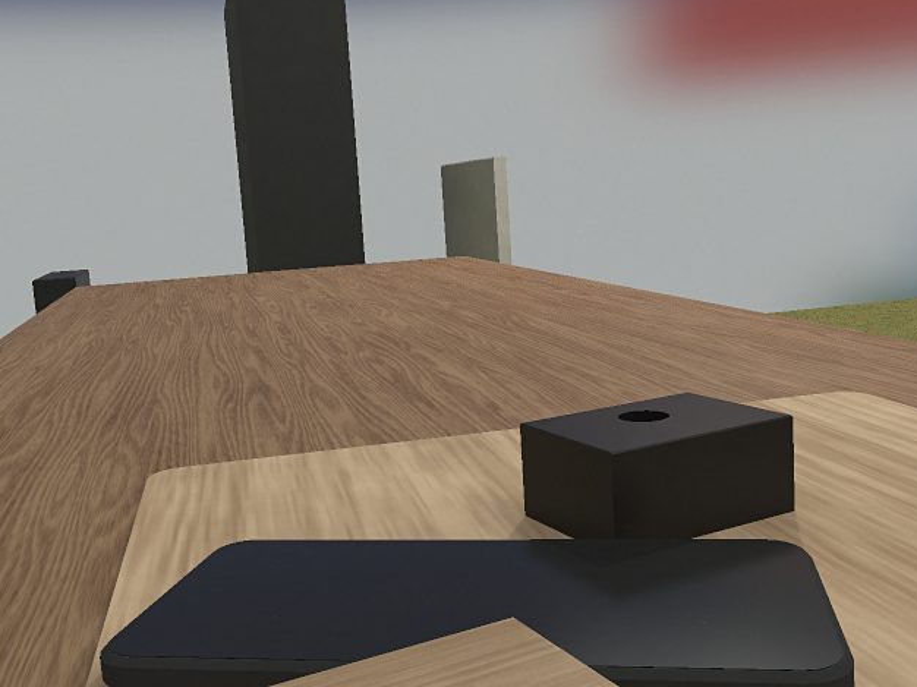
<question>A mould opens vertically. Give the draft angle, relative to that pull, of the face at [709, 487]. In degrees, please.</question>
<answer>0</answer>
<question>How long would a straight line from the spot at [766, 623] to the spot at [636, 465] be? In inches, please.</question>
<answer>3</answer>
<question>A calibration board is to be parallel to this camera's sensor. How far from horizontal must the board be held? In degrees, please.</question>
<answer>82</answer>
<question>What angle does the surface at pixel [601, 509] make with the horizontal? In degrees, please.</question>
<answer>90</answer>
